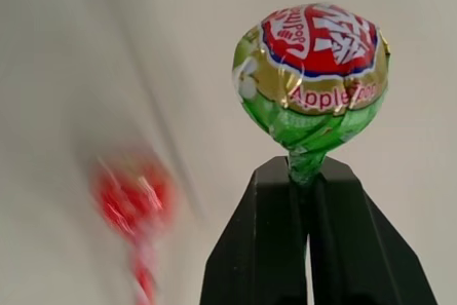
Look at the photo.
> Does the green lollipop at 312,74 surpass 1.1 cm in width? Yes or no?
yes
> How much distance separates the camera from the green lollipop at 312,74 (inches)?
2.7 in
